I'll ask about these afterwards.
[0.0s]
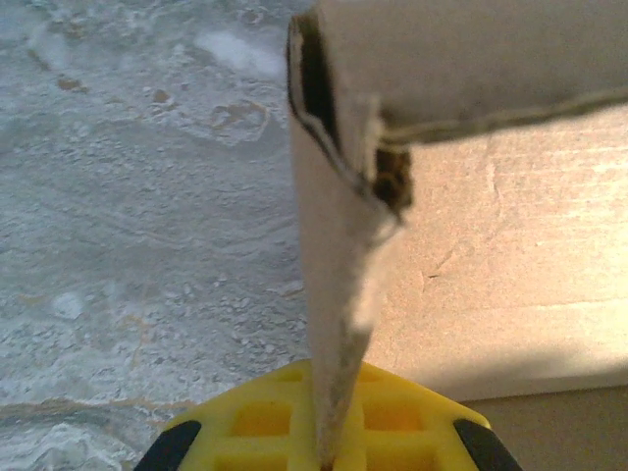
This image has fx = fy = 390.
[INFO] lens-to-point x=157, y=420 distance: 14.4 centimeters
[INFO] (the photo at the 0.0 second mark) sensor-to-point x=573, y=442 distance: 13.9 centimeters
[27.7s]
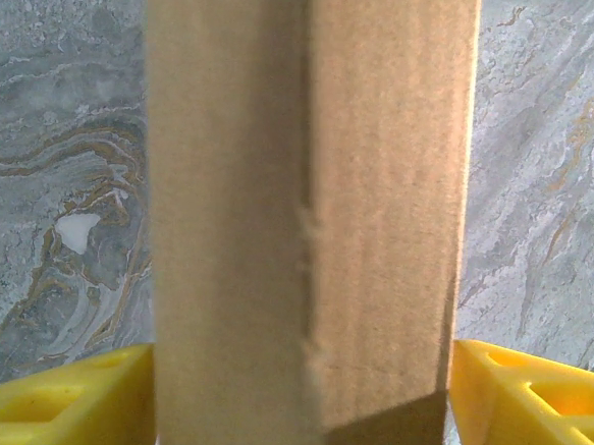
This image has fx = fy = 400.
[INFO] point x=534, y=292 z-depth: 22.2 centimeters
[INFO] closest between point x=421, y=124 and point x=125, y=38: point x=421, y=124
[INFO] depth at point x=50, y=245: 19.4 centimeters
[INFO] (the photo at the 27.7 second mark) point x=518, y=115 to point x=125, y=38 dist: 19.6 centimeters
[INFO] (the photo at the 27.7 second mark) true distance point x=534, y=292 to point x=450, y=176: 19.8 centimeters
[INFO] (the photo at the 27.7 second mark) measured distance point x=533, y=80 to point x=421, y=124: 18.3 centimeters
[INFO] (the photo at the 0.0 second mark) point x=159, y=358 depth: 14.4 centimeters
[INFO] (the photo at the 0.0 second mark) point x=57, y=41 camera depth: 14.2 centimeters
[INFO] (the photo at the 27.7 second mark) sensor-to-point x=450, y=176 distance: 6.3 centimeters
